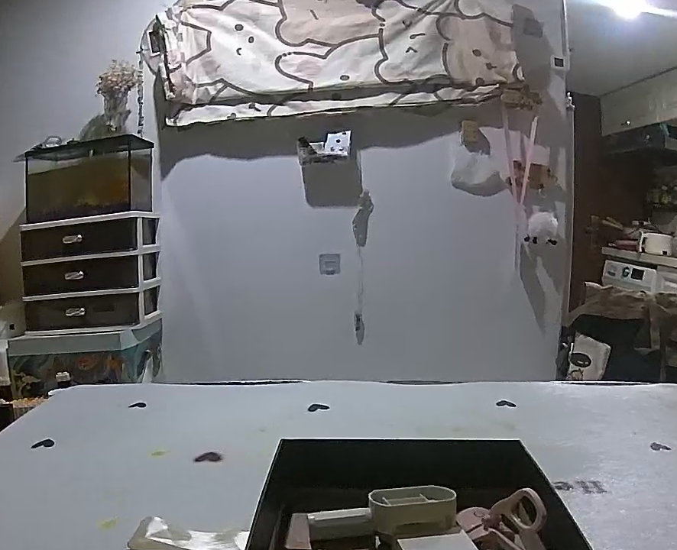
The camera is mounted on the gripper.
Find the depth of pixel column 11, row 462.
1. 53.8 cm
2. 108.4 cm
1.
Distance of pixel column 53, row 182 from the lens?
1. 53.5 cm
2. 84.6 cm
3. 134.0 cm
3.
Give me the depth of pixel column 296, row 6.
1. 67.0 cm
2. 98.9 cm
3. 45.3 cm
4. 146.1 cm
4.
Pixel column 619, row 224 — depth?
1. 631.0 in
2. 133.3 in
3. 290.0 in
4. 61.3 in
2.
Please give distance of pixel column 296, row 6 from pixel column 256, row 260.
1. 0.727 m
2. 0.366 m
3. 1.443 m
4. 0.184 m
1.
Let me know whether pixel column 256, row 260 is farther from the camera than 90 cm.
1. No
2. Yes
2.
